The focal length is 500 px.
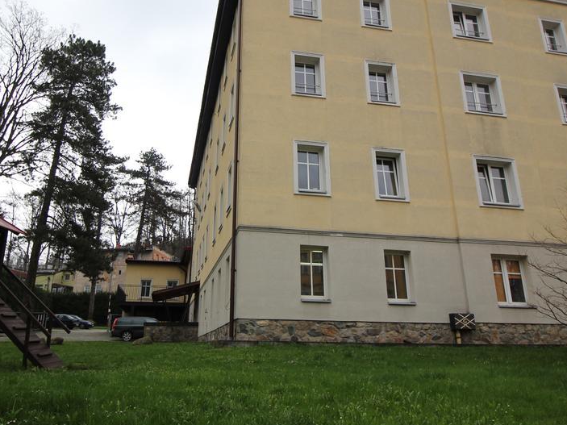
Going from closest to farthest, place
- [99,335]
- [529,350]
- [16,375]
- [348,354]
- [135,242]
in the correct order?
[16,375], [348,354], [529,350], [99,335], [135,242]

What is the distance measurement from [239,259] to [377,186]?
5637mm

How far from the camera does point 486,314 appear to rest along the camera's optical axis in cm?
1720

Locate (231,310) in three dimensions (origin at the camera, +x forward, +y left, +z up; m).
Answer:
(15.97, 1.71, -3.13)

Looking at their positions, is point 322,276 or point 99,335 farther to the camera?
point 99,335

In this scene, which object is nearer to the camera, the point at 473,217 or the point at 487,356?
the point at 487,356

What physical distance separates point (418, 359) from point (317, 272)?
16.6 feet

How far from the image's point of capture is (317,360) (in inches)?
441

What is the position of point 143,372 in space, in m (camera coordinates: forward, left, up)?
(8.62, 2.45, -2.77)

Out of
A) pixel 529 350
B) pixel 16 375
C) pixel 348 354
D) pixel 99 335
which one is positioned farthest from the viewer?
pixel 99 335

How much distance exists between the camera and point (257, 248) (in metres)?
16.0

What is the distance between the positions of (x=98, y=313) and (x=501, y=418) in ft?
165

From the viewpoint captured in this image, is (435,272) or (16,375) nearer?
(16,375)

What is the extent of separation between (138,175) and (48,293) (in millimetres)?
14591

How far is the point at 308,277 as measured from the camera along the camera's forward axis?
1625cm

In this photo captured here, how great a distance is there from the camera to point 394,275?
17.1 metres

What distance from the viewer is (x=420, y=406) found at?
21.5 ft

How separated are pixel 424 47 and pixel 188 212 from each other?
3814 centimetres

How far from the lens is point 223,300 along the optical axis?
1794cm

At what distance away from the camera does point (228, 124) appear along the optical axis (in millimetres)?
20643

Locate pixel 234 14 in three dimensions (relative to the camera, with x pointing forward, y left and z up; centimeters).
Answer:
(2145, 220, 880)

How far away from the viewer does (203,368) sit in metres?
9.40

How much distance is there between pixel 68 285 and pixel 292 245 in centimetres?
6607
